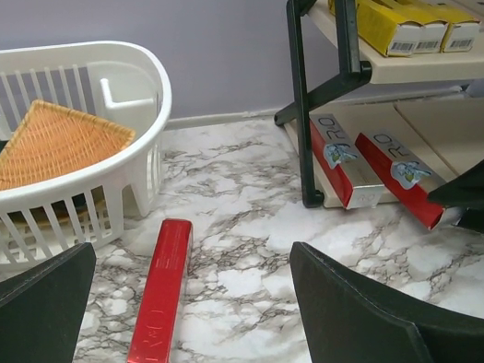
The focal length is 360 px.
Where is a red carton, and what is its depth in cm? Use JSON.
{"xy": [149, 353], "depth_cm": 35.7}
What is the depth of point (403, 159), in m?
0.534
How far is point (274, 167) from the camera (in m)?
0.622
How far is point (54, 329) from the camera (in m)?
0.111
